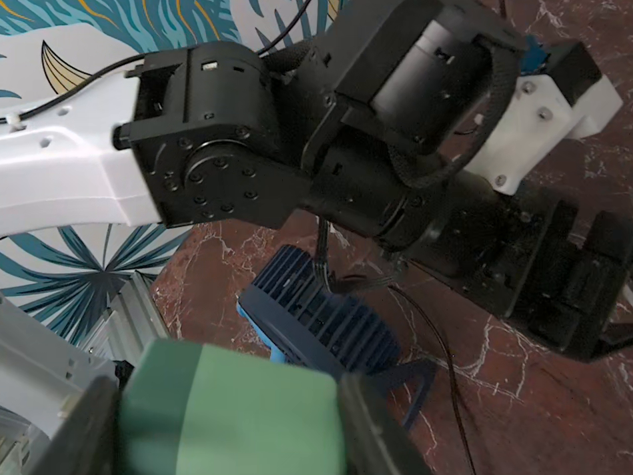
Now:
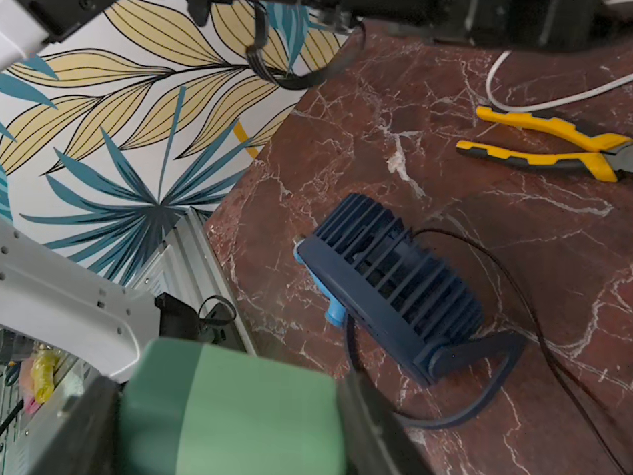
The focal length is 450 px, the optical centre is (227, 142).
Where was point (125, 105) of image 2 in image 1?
hidden
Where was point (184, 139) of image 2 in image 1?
hidden
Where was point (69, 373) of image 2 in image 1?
[5, 461]
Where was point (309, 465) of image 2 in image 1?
moved
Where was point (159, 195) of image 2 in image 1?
[103, 261]
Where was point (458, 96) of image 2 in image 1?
hidden
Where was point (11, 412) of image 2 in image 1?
out of view
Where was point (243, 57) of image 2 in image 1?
hidden
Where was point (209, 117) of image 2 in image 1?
hidden
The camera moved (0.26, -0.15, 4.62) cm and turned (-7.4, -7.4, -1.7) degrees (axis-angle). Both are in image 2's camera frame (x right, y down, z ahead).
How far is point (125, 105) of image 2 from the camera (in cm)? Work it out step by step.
Match in image 1: hidden, so can't triangulate
Depth ~ 67.2 cm
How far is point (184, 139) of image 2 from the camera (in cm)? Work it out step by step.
Match in image 1: hidden, so can't triangulate
Depth ~ 72.3 cm
